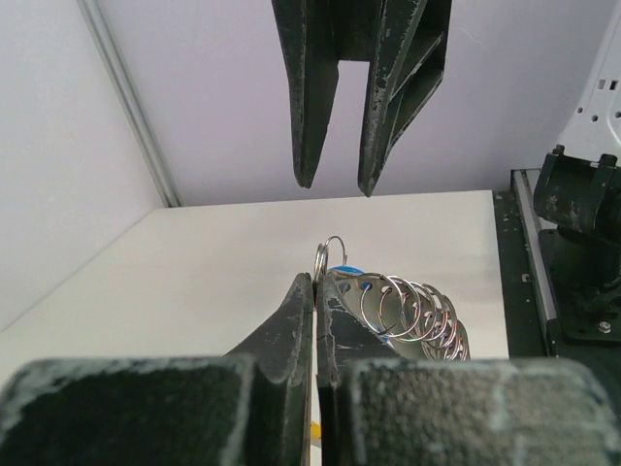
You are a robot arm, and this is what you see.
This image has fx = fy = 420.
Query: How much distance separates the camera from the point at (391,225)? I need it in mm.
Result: Roughly 656 millimetres.
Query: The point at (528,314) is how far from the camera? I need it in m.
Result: About 0.441 metres from the camera.
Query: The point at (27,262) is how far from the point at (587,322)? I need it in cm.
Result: Estimated: 77.0 centimetres.
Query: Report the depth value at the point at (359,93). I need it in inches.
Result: 28.7 inches, roughly.
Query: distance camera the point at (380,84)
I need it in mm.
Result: It's about 157 millimetres away.
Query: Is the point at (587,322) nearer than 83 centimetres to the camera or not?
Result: yes
